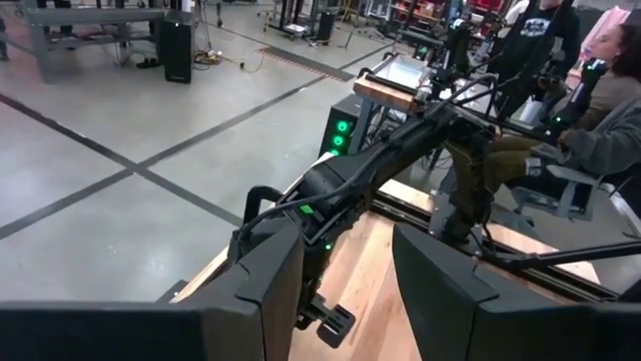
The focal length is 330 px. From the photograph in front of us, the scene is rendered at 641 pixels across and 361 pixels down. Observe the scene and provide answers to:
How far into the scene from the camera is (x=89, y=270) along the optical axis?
4.591 feet

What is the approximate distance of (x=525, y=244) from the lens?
816 millimetres

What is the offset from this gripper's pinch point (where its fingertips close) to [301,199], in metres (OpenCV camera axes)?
(-0.034, -0.001, 0.266)

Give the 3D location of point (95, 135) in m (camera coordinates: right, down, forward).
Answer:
(-1.570, -0.327, 2.224)

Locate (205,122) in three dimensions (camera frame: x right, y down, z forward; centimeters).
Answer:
(-99.0, -51.2, 274.9)

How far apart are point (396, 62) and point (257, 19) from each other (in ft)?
16.115

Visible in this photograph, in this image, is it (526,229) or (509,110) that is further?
(526,229)

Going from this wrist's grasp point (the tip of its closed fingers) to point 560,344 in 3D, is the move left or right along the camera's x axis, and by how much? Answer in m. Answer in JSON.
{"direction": "right", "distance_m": 0.022}

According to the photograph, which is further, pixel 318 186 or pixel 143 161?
pixel 143 161

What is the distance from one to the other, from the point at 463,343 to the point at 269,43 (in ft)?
18.920

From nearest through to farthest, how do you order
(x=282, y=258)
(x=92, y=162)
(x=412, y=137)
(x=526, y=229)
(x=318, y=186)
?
(x=282, y=258) → (x=318, y=186) → (x=412, y=137) → (x=92, y=162) → (x=526, y=229)

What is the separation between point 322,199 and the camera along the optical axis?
355 mm

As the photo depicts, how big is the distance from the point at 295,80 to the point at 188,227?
114.95 inches

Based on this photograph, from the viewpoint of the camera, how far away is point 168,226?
1713 millimetres

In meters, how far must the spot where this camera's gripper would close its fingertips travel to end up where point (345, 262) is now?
0.552

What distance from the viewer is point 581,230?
8.802ft

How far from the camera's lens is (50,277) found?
52.46 inches

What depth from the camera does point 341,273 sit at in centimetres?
61.6

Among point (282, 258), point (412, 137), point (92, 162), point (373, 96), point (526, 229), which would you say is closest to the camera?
point (282, 258)

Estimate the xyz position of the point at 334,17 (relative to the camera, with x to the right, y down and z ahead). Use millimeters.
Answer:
(198, -2840, 5543)

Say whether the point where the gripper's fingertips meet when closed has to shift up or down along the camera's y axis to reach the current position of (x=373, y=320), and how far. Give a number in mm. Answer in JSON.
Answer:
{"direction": "down", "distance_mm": 212}

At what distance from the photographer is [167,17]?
3.135m

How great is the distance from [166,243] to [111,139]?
3.601 ft

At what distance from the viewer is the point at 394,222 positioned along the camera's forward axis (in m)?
0.785

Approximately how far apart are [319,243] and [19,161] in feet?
7.541

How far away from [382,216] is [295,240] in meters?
0.724
